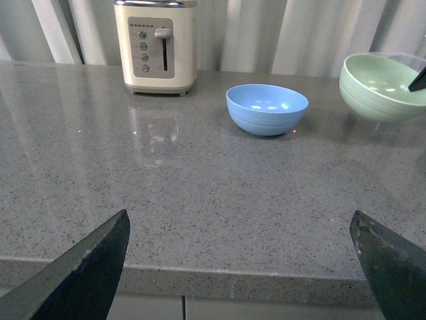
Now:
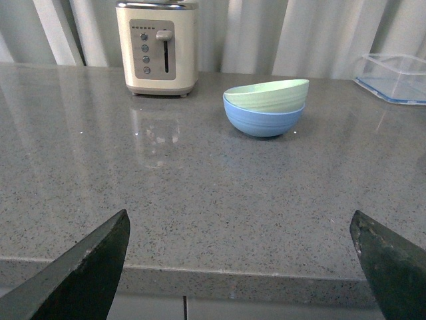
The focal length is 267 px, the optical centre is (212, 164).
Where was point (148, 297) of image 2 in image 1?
[146, 296]
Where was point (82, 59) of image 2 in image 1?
[81, 57]
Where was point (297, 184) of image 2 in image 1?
[296, 183]
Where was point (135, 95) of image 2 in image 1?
[134, 93]
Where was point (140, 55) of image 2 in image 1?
[138, 53]
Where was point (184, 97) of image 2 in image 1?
[183, 95]
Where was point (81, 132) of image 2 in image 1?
[79, 130]
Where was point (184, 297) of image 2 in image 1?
[183, 296]
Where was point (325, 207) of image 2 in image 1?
[325, 206]
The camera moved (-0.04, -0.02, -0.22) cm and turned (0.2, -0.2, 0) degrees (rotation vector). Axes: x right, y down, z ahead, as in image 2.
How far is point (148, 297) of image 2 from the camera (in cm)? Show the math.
In image 1: (146, 296)
Lens distortion: small
Without the rotation = (146, 296) rotated by (-0.2, 0.2, 0) degrees = (147, 297)
Shift in x = 147 − 148 = -1 px, too small to triangulate
Estimated depth ≈ 24.1 cm
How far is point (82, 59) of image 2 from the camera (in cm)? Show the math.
In image 1: (81, 57)
Lens distortion: small
Without the rotation = (81, 57) rotated by (-0.2, 0.2, 0) degrees = (82, 58)
Shift in y = 58 − 59 = -1 px, too small to triangulate
Estimated depth ≈ 81.7 cm
